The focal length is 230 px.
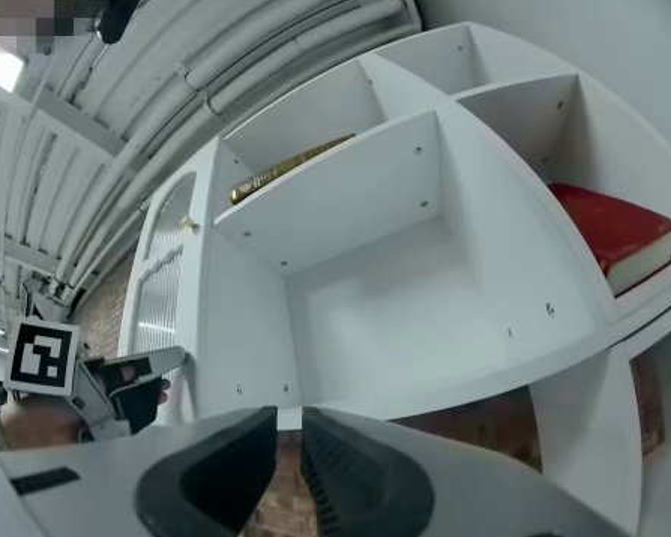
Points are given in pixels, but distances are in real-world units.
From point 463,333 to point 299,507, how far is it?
52.4cm

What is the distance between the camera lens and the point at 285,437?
0.441 meters

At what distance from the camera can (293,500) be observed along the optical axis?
14.31 inches

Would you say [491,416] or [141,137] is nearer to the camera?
[491,416]

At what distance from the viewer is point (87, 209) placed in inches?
38.53

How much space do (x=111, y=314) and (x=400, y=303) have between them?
6.036 ft

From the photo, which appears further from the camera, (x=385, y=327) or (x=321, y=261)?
(x=321, y=261)

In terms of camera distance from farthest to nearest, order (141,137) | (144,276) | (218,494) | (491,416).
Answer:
(141,137) → (144,276) → (491,416) → (218,494)

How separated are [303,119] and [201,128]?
0.798 metres

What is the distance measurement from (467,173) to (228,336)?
1.328 ft

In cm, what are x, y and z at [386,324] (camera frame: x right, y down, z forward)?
(9.9, 10.5, 42.7)

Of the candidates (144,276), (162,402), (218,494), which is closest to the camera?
(218,494)

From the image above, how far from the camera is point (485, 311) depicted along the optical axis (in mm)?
373

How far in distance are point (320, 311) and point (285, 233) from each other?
0.182 metres

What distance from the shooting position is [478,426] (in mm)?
341

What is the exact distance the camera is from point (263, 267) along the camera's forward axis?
474mm

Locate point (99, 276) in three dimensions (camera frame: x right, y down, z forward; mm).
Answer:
(-2329, -1, 1549)

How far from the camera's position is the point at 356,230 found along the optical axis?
46.6 centimetres

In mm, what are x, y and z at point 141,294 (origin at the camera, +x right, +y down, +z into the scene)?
(-411, 45, 377)

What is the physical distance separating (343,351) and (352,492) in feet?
1.253

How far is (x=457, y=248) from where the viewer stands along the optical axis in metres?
0.436

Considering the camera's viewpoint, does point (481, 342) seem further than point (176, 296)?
Yes

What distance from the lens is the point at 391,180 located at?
37.5cm
